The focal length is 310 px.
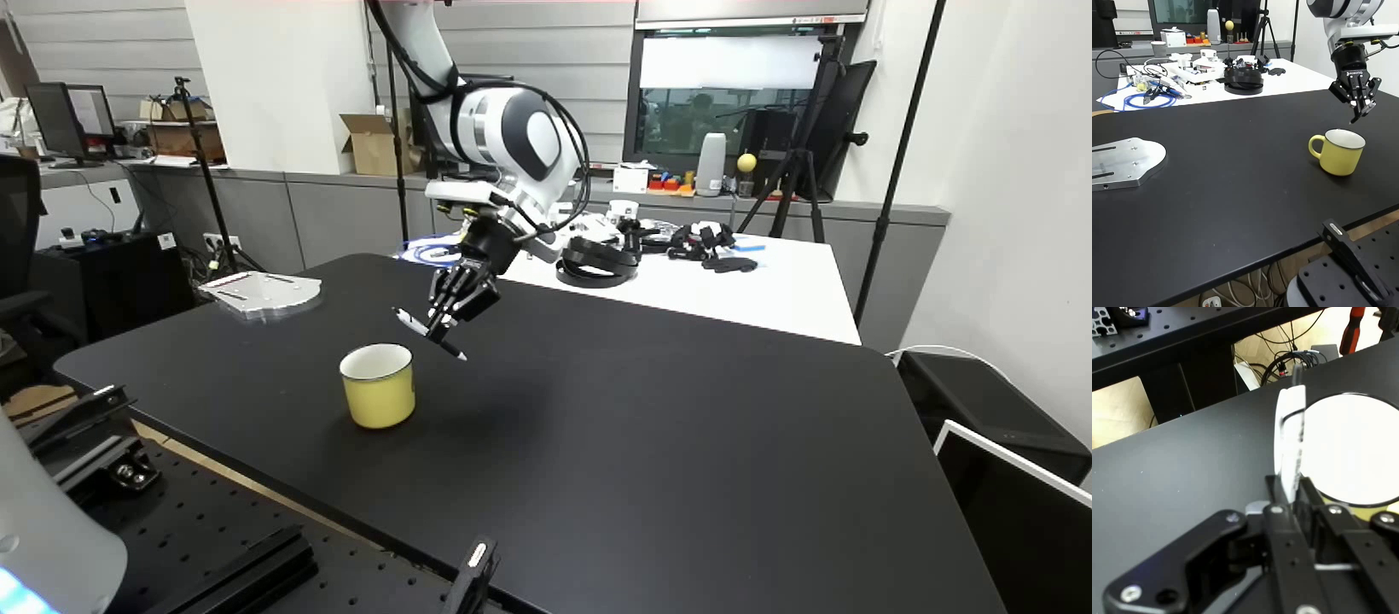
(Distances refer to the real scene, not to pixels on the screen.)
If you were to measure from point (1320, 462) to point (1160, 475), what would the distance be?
0.17 meters

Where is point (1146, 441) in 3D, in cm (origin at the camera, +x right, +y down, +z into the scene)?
(-11.1, -2.1, 34.6)

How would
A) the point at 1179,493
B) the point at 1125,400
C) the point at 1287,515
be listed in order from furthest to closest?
the point at 1125,400 > the point at 1179,493 > the point at 1287,515

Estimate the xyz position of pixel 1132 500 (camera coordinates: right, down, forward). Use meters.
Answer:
(-0.114, 0.040, 0.311)

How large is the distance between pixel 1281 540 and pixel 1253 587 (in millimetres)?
18

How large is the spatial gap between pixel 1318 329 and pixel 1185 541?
1584 millimetres

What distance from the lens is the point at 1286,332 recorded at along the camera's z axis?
1.50 m

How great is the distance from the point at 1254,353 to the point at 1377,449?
1324mm

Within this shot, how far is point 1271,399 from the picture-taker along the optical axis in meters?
0.36

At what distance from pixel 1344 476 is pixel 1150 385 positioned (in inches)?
26.15

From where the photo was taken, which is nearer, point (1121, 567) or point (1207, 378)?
point (1121, 567)

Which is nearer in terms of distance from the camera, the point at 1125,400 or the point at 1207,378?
the point at 1207,378

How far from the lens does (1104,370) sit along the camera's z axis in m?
0.33

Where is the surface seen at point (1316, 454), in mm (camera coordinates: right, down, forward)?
(50, -4, 225)

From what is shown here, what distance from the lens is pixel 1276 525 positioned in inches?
4.56

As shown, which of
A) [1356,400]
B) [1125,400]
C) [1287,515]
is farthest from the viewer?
[1125,400]

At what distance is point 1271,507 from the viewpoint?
0.429 ft

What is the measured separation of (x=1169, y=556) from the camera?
9.7cm

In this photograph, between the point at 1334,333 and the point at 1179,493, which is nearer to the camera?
the point at 1179,493

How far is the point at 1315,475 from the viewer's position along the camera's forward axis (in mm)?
217

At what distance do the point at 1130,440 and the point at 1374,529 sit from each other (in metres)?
0.29

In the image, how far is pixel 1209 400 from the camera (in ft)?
1.71

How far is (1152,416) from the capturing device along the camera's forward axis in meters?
1.33
